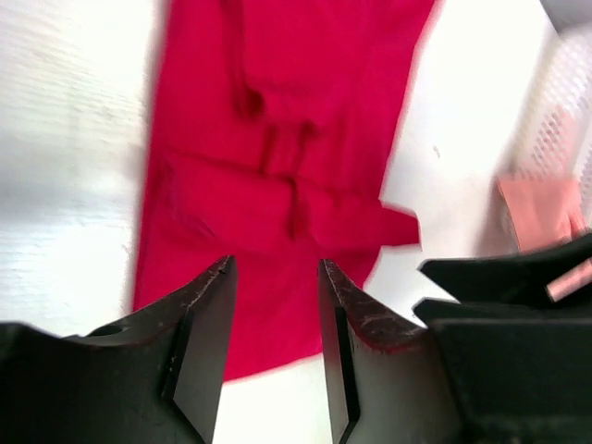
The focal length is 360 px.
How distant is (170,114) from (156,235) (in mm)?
69

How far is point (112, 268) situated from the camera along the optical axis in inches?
7.98

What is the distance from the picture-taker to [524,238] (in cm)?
50.6

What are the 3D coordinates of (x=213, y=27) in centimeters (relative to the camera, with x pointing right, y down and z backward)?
(-4.1, -10.8, -19.7)

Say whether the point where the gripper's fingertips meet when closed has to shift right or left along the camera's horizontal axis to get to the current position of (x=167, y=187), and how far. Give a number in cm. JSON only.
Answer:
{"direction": "left", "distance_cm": 6.4}

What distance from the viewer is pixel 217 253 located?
0.235 meters

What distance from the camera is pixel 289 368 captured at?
0.334m

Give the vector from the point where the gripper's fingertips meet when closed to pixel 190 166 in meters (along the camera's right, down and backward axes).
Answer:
(-0.052, -0.051, -0.062)

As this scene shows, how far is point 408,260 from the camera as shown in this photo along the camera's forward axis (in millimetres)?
421

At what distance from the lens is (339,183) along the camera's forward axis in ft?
0.957

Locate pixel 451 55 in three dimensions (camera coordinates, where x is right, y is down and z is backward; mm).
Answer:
(163, -171, -360)

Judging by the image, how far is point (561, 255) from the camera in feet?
0.833

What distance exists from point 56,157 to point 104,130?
26 mm

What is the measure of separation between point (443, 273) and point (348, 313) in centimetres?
22.8

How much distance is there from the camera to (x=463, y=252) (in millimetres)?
522

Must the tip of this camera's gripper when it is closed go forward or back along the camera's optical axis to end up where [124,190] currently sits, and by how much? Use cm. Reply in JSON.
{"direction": "forward", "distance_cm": 4.5}

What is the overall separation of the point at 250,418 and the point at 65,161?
0.258 meters

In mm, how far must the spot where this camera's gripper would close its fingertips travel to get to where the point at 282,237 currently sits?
111

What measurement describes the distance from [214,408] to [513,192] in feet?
1.741

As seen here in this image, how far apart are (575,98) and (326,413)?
2.039 feet

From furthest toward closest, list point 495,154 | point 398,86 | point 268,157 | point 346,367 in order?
point 495,154, point 398,86, point 268,157, point 346,367

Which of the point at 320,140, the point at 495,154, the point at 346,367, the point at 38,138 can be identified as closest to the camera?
the point at 346,367

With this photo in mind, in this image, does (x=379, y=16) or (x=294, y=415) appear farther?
(x=294, y=415)

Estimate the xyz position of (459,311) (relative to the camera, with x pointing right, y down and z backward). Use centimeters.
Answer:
(11.1, 5.6, -23.6)

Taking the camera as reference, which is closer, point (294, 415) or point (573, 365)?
point (573, 365)

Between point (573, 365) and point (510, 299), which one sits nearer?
point (573, 365)

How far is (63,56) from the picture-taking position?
0.161 meters
